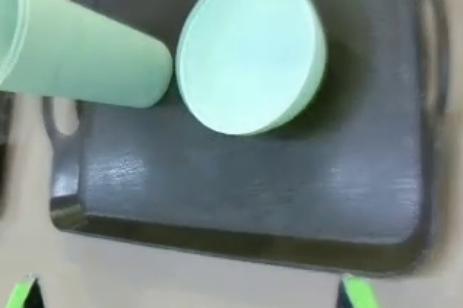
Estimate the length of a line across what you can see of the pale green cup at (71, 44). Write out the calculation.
True size ≈ 7.3 cm
Endpoints: (65, 97), (76, 4)
Apparent size = sqrt((76 - 65)^2 + (97 - 4)^2) = 94 px
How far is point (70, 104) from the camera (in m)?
0.588
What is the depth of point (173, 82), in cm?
47.4
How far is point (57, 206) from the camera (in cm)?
54.6
